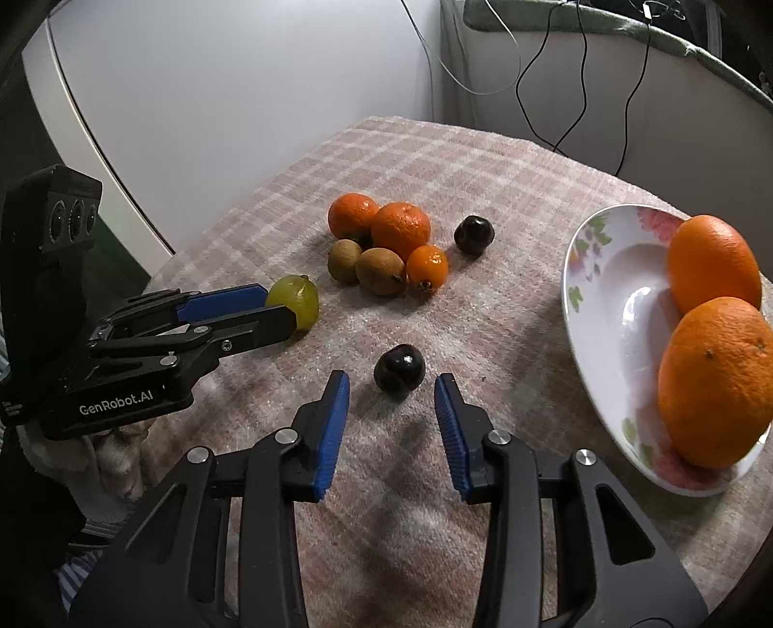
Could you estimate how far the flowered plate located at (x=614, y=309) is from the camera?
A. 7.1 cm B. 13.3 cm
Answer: B. 13.3 cm
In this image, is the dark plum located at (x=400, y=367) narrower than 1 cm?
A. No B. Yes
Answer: A. No
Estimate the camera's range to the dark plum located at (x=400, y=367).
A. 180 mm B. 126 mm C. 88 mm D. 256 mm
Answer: B. 126 mm
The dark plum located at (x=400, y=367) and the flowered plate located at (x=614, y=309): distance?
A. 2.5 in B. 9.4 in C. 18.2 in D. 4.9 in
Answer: D. 4.9 in
